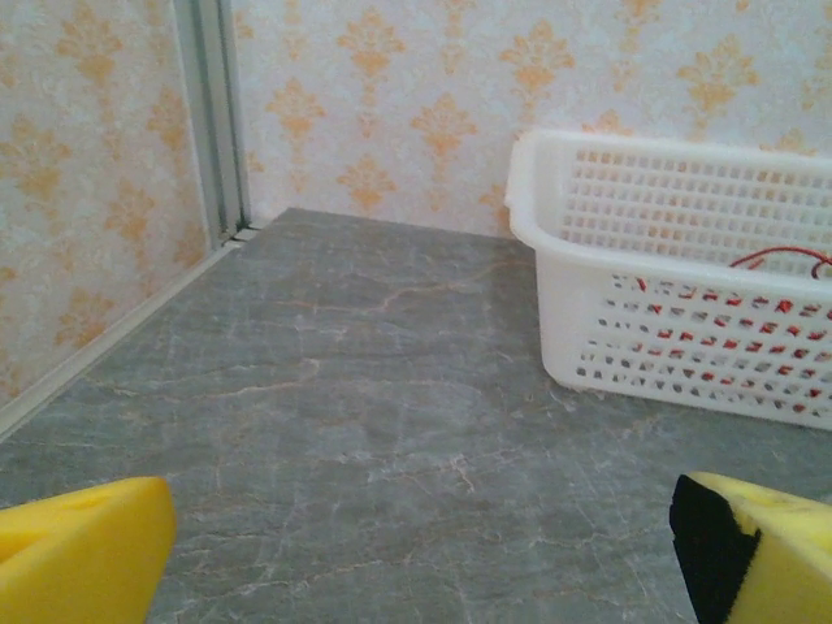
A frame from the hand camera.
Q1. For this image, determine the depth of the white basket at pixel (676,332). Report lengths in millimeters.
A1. 249

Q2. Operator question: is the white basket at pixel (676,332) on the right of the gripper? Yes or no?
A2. Yes.

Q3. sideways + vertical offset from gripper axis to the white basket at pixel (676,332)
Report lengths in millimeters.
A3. right 127 / down 45

